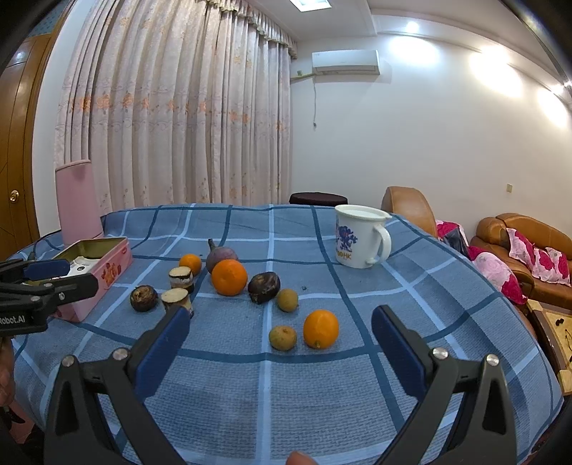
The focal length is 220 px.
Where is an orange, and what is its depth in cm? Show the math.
Position in the image: (321, 328)
Edge pixels: (302, 329), (339, 329)
Size in the image = 339 - 302 = 37 px
True size ≈ 3.5 cm
Depth = focal length × true size / size in the image = 220 × 3.5 / 37 = 20.8 cm
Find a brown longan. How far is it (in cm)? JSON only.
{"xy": [282, 337], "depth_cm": 18.8}
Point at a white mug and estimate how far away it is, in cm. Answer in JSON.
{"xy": [359, 235], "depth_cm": 34.0}
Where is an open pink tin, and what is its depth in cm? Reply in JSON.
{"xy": [97, 272], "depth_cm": 23.6}
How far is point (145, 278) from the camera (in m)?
0.302
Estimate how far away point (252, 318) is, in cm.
24.0
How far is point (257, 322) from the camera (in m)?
0.233
